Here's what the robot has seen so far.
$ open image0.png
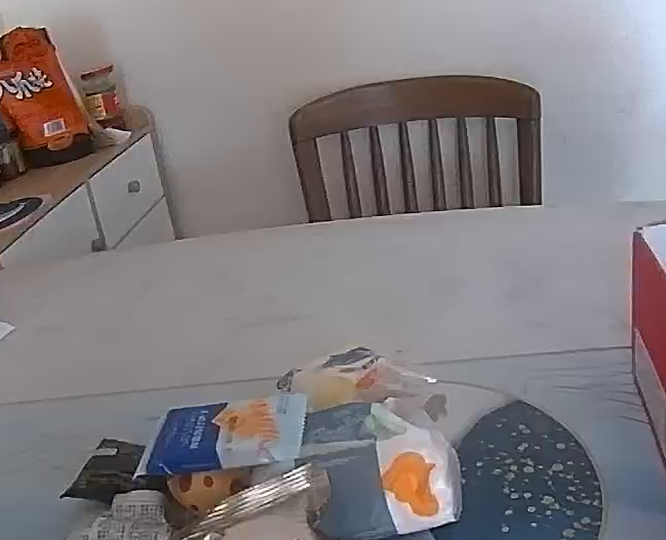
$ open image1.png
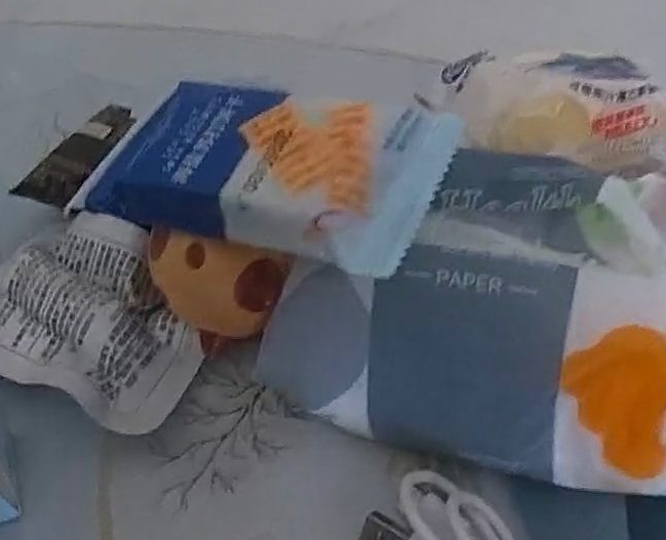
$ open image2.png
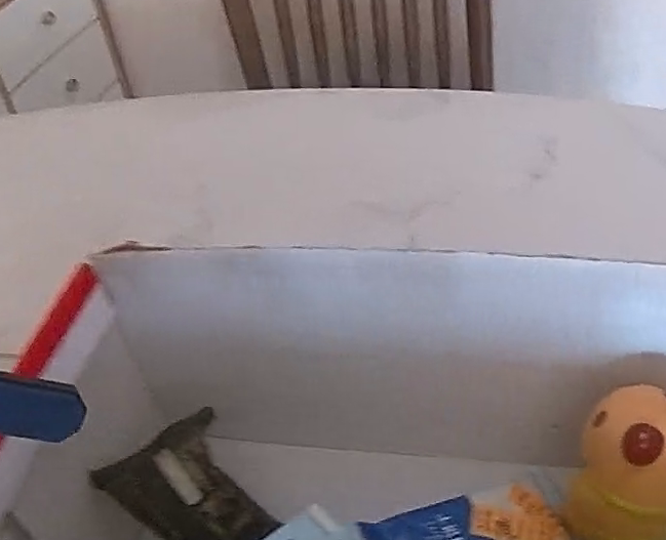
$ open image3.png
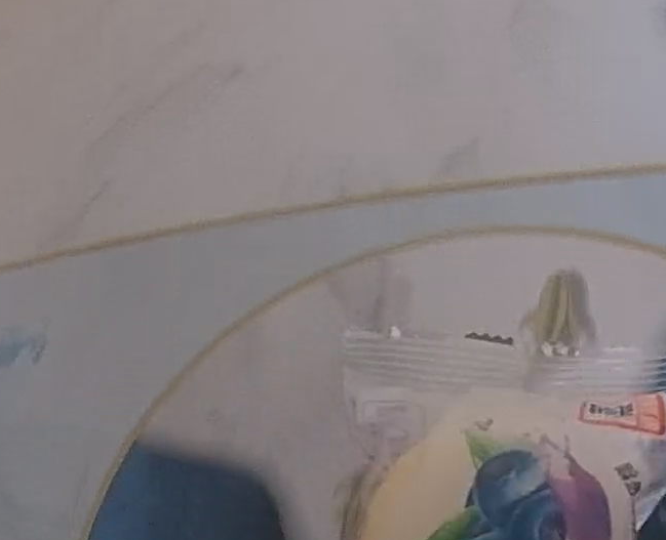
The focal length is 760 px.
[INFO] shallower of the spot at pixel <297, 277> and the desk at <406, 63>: The spot at pixel <297, 277>.
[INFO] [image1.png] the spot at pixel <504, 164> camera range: 0.6 ft.
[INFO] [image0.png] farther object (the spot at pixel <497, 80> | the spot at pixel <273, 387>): The spot at pixel <497, 80>.
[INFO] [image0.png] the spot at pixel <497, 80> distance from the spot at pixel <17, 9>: 3.2 ft.
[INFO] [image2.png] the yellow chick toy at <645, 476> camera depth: 0.7 ft.
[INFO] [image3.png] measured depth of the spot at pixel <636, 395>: 0.4 ft.
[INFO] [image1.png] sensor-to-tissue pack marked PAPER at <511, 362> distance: 0.5 ft.
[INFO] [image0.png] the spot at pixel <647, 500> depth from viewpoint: 1.2 ft.
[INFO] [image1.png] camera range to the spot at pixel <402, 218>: 0.5 ft.
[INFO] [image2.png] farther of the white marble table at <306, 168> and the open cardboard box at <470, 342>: The white marble table.
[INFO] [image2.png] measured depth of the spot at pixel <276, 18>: 4.1 ft.
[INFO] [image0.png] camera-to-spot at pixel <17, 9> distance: 4.6 ft.
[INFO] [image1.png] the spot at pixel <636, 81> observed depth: 0.7 ft.
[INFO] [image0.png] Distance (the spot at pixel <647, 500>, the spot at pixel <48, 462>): 1.3 ft.
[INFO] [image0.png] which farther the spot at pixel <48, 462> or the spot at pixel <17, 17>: The spot at pixel <17, 17>.
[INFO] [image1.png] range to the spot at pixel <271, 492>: 0.6 ft.
